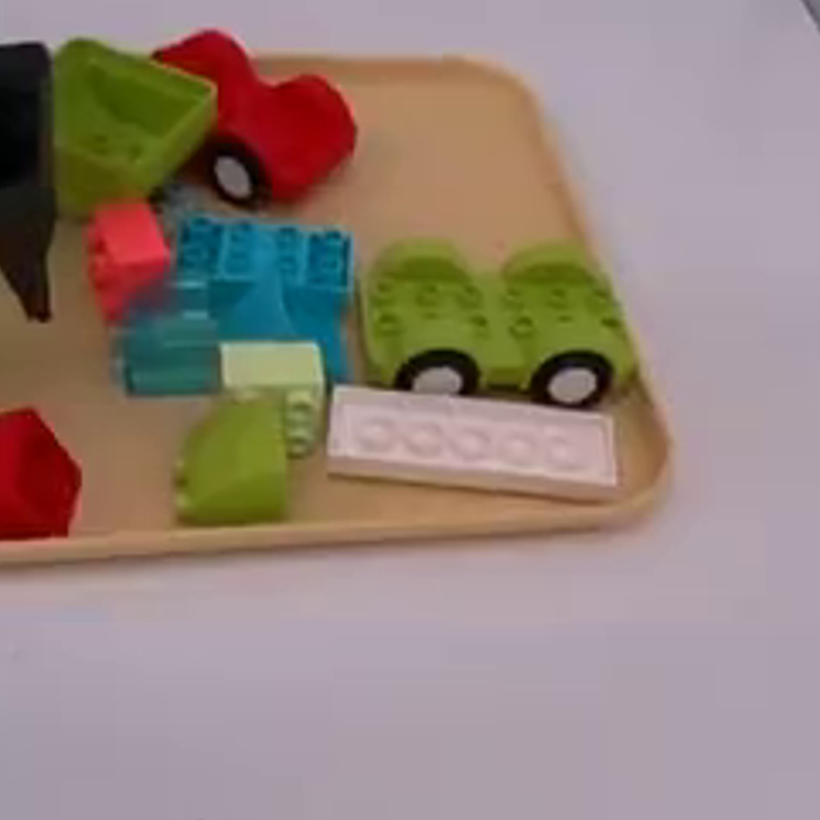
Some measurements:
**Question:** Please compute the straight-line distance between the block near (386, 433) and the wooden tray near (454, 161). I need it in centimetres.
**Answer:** 17.3 centimetres

